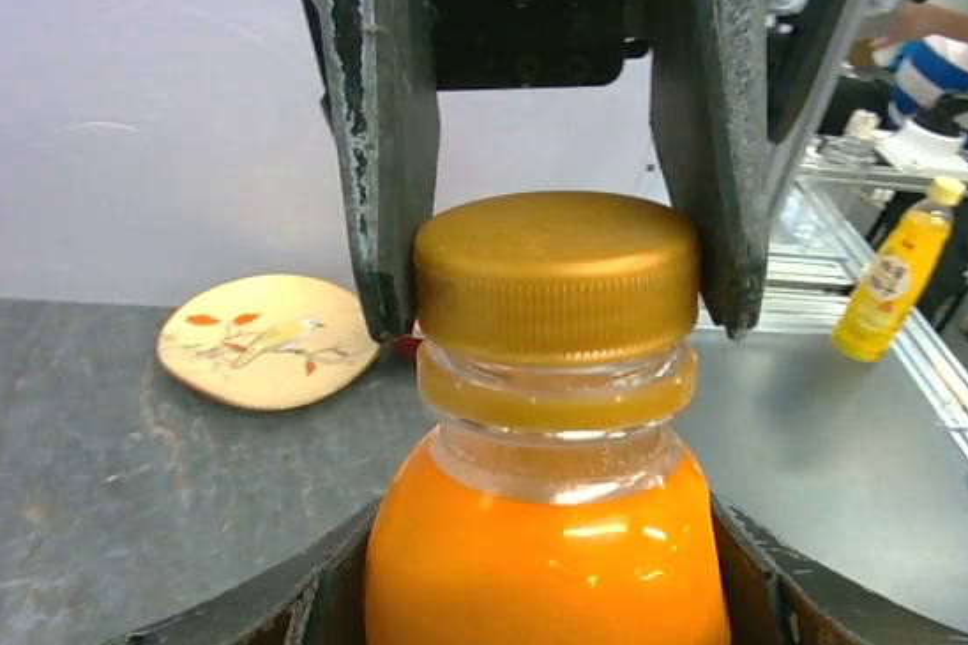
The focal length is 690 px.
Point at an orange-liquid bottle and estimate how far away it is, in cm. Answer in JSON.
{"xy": [546, 629], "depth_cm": 8.2}
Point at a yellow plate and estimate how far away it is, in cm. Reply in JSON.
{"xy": [269, 340], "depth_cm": 69.0}
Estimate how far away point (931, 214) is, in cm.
73.0
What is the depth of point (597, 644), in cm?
7.3
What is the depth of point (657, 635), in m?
0.08
